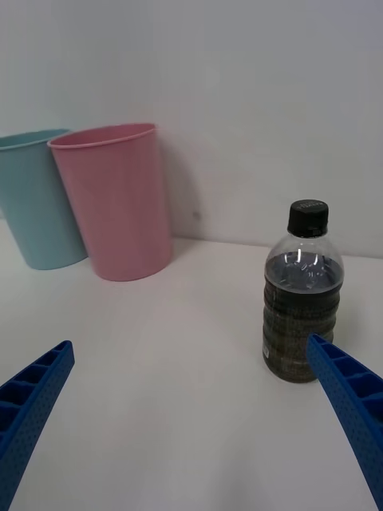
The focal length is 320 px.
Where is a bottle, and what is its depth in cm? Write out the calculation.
Pixel: (302, 294)
Edge pixels: (264, 290), (339, 292)
Apparent span = sqrt((339 - 264)^2 + (292 - 290)^2) = 75 px
Physical span ≈ 6.4 cm
Distance = focal length * physical span / apparent span = 320 * 6.4 / 75 = 27.3 cm
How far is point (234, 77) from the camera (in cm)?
45.0
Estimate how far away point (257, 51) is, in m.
0.423
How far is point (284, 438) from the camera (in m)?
0.275
